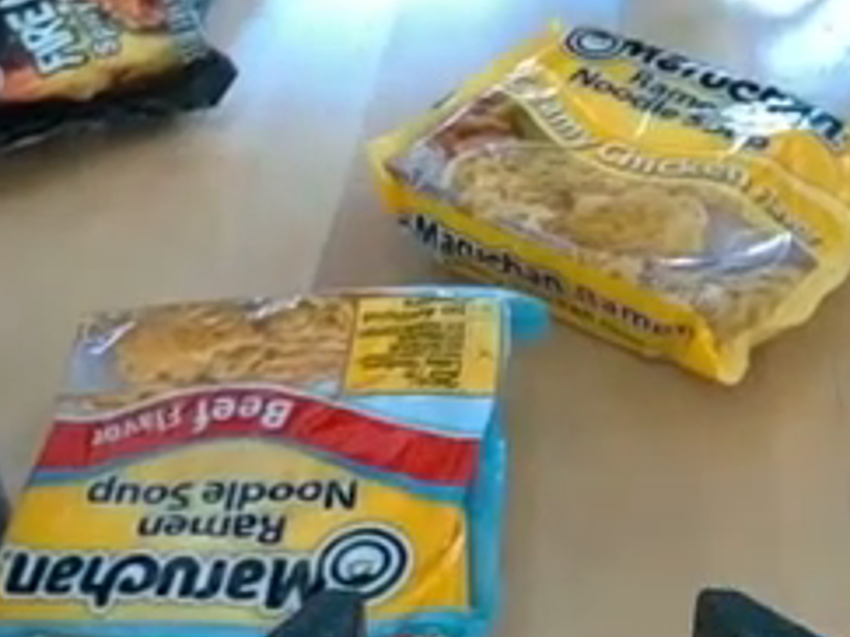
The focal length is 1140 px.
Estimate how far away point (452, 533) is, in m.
0.26
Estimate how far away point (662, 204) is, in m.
0.32
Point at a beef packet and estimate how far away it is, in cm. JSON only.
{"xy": [243, 477], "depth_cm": 27.9}
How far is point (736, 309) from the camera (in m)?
0.30
